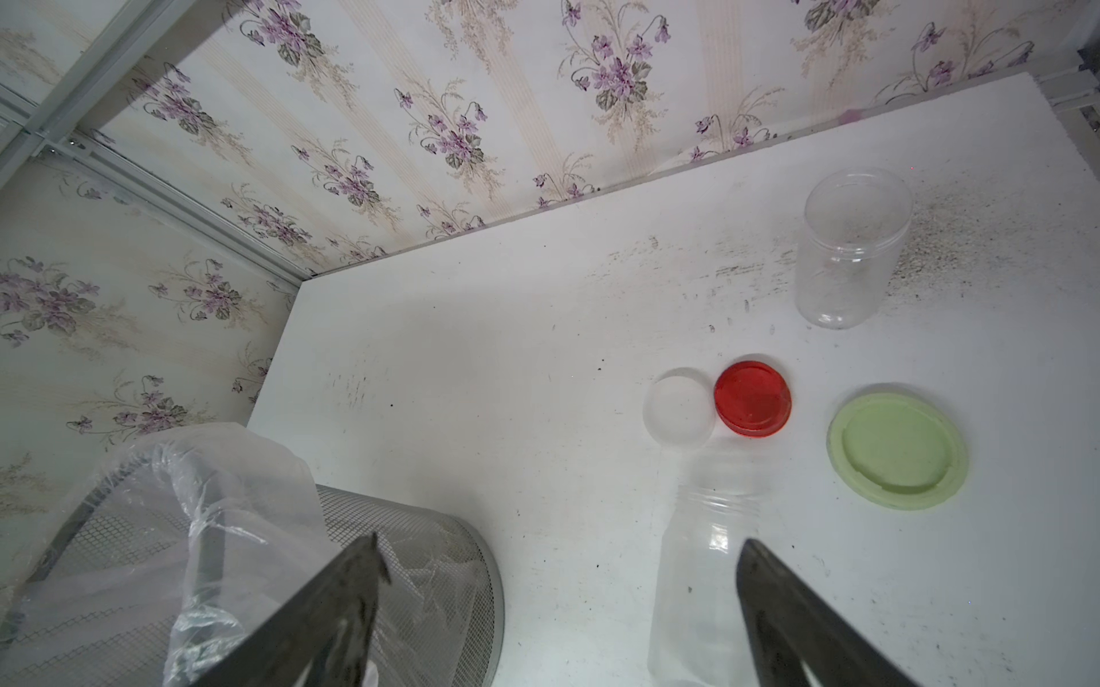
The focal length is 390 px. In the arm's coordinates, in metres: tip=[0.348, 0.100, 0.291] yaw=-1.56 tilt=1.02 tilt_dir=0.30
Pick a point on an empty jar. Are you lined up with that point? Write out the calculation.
Empty jar: at (707, 571)
Where the gripper would land if lowered straight down: (702, 563)
Error right in the picture ≈ 0.002 m
Error up in the picture ≈ -0.005 m
Picture right, in the arm's axes = (cos(yaw), sin(yaw)) = (cos(-1.56), sin(-1.56)) = (0.011, -1.000)
Picture up, in the arm's axes = (-sin(yaw), cos(yaw)) = (1.000, 0.011)
Move = error right × picture right + error up × picture up = 0.002 × (0.011, -1.000) + (-0.005) × (1.000, 0.011) = (-0.005, -0.002) m
Target = tip + move = (0.348, 0.100) + (-0.005, -0.002) = (0.343, 0.098) m
Distance to move = √((-0.005)² + (-0.002)²) = 0.005 m
Lined up (within 0.02 m)? 0.005 < 0.02, so yes
